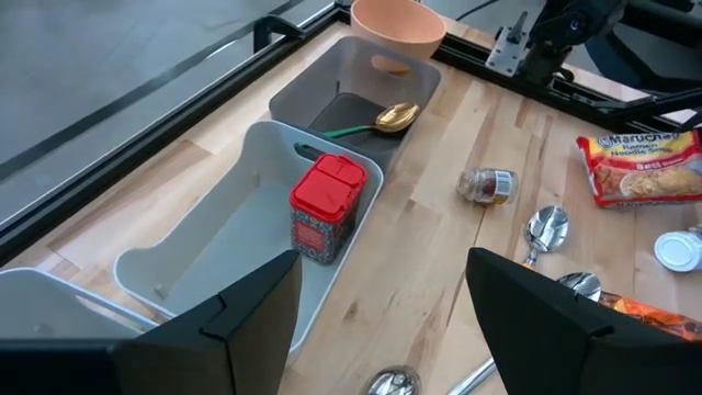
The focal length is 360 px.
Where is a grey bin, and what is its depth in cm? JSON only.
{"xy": [330, 81], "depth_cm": 48.1}
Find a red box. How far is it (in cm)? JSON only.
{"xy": [327, 206], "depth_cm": 28.5}
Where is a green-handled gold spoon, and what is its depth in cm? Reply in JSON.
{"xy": [380, 119], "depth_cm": 47.2}
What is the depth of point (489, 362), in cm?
31.2
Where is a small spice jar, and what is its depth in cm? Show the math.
Pixel: (487, 183)
Edge pixels: (487, 168), (487, 204)
Span in the image = 204 − 168 = 36 px
True span ≈ 4.2 cm
Depth = focal length × true span ÷ span in the image = 360 × 4.2 ÷ 36 = 42.0 cm
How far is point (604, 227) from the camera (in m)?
0.437
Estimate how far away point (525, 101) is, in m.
0.588
